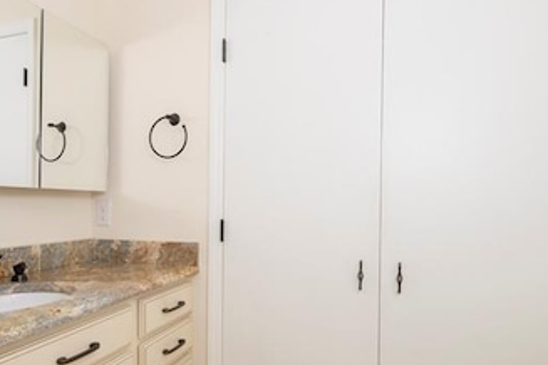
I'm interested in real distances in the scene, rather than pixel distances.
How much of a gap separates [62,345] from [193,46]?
1.40 m

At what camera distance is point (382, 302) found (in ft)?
5.51

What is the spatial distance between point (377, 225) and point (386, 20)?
2.58ft

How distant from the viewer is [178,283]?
1.69 m

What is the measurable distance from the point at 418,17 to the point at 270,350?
56.6 inches

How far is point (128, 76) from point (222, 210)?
824 millimetres

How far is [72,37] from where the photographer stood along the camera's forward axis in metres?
1.77

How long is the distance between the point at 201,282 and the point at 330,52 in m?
1.12

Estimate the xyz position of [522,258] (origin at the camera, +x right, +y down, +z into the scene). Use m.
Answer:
(0.83, 0.27, 1.59)

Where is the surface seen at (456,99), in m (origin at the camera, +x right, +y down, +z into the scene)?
(0.64, -0.29, 1.66)

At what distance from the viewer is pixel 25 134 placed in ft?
5.03

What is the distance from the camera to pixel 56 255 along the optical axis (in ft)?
5.71

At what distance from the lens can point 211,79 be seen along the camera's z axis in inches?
73.2

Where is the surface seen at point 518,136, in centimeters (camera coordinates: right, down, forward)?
(82, -15, 161)

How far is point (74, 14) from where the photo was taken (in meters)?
1.93

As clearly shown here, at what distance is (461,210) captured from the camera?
1.64 metres

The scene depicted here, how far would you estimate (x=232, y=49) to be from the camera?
73.4 inches

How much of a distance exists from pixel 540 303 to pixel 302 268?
2.63 feet
